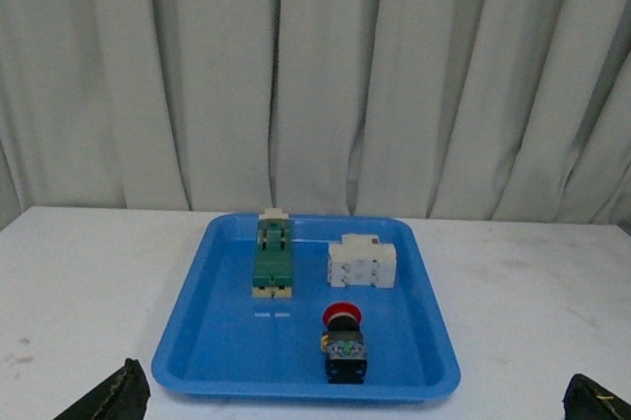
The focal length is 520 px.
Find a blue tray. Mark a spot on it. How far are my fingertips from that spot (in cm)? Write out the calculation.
Where the fingertips would meet: pixel (346, 369), depth ≈ 10.2 cm
Blue tray: pixel (230, 344), depth ≈ 51.0 cm
Forward = object depth - fingertip depth = 51.0 - 10.2 = 40.8 cm
Right of the fingertips ≈ -7.8 cm
Down from the fingertips ≈ 6.1 cm
Total distance = √(forward² + right² + down²) = √(40.8² + (-7.8)² + 6.1²) = 42.0 cm
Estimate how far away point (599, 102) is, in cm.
65.1
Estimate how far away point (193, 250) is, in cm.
67.3
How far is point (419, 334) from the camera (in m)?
0.51
